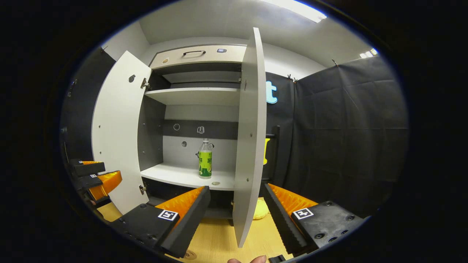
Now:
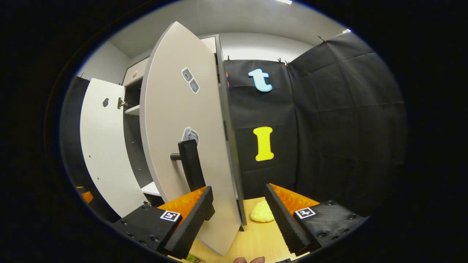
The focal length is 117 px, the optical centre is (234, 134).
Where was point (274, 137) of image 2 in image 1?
[270, 146]
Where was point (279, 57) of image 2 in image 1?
[289, 73]
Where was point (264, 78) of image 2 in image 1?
[272, 91]
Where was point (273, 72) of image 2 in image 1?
[281, 86]
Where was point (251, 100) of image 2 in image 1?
hidden
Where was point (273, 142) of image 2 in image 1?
[269, 149]
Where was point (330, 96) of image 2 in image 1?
[327, 117]
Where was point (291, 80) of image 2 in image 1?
[296, 97]
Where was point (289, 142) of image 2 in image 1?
[282, 152]
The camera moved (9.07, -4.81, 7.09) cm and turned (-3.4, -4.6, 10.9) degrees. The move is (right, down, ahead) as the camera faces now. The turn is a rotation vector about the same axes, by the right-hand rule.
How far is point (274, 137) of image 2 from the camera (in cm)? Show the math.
Same point in image 1: (270, 146)
Lens distortion: small
Without the rotation = (270, 146) rotated by (3.4, 4.6, -10.9) degrees = (281, 131)
Shift in x = 281 - 274 = 7 px, too small to triangulate
Depth: about 100.5 cm
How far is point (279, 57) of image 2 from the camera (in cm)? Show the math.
Same point in image 1: (289, 73)
Lens distortion: too large to triangulate
Depth: about 106.4 cm
